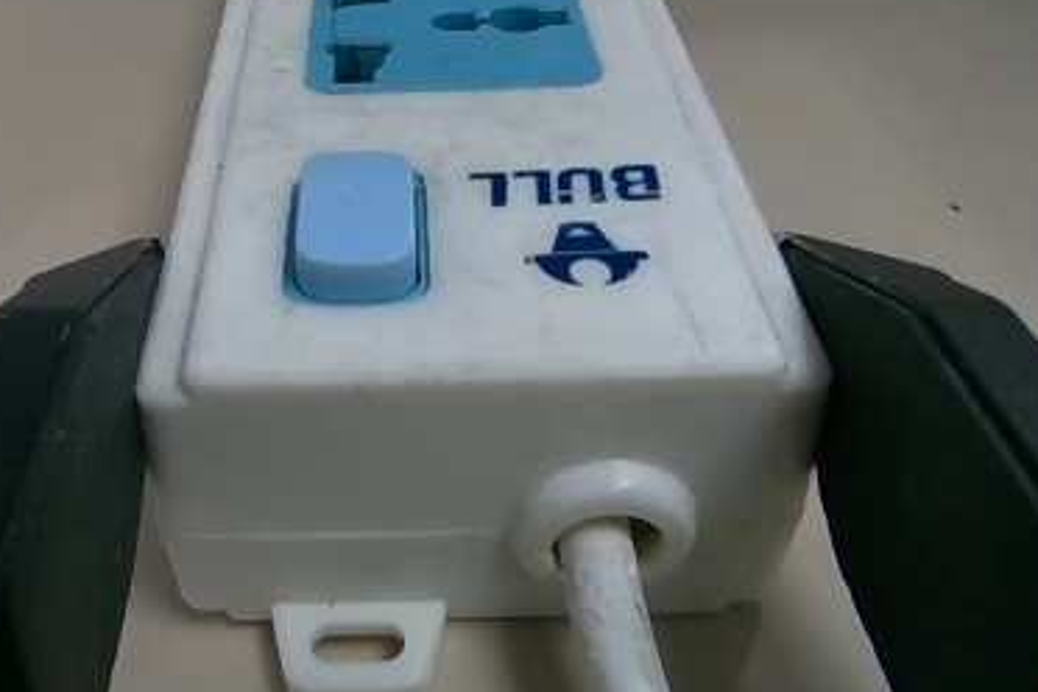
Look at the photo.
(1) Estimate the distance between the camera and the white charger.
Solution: about 0.091 m
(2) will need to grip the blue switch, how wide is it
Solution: about 0.011 m
